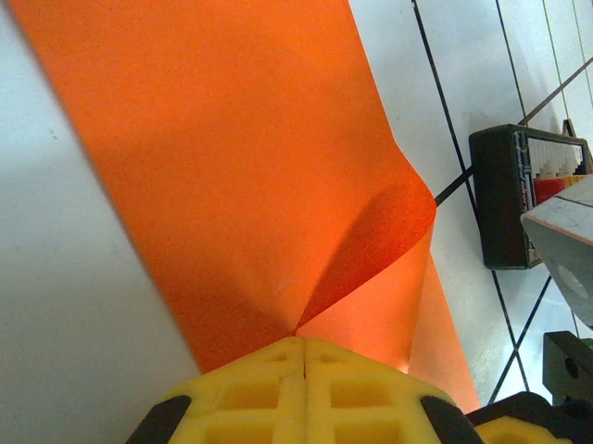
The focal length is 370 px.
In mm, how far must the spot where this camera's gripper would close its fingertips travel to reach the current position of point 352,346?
25

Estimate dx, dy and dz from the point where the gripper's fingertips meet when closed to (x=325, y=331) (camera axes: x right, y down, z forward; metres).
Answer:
(0.008, -0.003, 0.012)

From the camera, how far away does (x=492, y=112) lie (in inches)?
7.82

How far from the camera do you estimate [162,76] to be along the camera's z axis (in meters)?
0.081

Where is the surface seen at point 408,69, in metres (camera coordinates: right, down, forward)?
(0.046, -0.062, 0.147)

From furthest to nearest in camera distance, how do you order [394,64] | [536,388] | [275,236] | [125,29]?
[536,388] > [394,64] > [275,236] > [125,29]

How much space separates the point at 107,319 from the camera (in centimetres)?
7.0

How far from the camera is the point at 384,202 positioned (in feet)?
0.423

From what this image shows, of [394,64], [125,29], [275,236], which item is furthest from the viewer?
[394,64]

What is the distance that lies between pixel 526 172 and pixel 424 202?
6.7cm

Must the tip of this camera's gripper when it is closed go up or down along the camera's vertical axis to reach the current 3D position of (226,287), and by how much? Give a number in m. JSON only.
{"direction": "up", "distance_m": 0.019}

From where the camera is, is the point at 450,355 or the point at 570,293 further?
the point at 450,355

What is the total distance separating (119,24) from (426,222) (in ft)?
0.392

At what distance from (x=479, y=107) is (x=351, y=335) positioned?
144mm

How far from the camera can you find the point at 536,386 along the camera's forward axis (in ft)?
0.690

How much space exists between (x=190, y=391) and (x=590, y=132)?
43.4cm

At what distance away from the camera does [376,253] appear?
124 mm

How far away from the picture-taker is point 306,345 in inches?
3.34

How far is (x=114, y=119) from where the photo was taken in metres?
0.073

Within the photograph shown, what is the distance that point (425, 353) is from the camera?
0.455 feet

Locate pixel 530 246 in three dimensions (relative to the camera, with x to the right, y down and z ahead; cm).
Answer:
(10.9, 1.0, 16.8)

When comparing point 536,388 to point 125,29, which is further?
point 536,388

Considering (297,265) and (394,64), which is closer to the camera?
(297,265)

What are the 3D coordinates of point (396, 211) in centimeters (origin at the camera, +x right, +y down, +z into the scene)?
(3.7, -0.5, 13.3)

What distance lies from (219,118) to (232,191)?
0.018 metres

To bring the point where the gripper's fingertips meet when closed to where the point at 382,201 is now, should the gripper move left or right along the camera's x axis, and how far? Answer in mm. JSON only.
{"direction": "right", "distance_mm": 29}

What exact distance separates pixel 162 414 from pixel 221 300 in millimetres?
31
